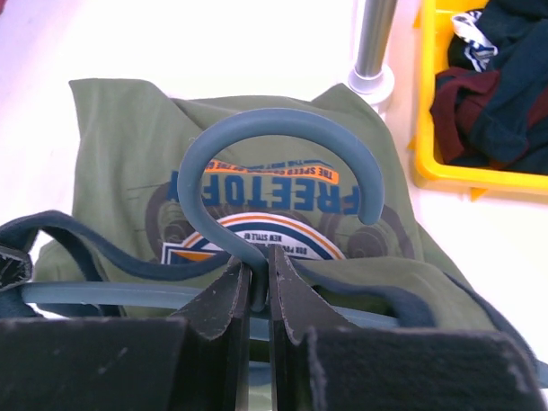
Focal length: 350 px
- Depth to pixel (47, 207), please.
- 354 millimetres
- How far is pixel (412, 159) from me, looking through this camera?
- 344 millimetres
- Give the depth of pixel (469, 129) relative to the camera.
- 297 millimetres
- Between pixel (34, 94) and pixel (36, 301), which is further from where the shot was taken?
- Pixel (34, 94)
